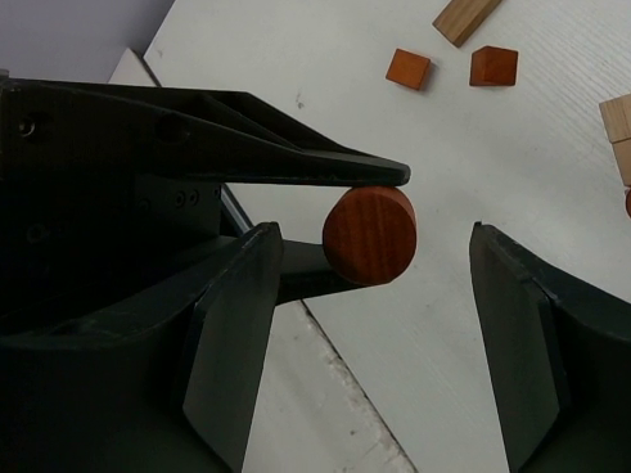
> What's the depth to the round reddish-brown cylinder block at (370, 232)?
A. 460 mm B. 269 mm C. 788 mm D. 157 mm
D
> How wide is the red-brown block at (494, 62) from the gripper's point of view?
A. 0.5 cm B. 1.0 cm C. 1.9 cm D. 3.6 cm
D
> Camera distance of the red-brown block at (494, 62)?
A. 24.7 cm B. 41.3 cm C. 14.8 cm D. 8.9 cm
B
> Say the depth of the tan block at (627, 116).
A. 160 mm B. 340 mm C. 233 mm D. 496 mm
B
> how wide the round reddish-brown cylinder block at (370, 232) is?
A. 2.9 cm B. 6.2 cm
A
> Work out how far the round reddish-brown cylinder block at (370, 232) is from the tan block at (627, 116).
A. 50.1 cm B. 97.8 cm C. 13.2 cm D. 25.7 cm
D
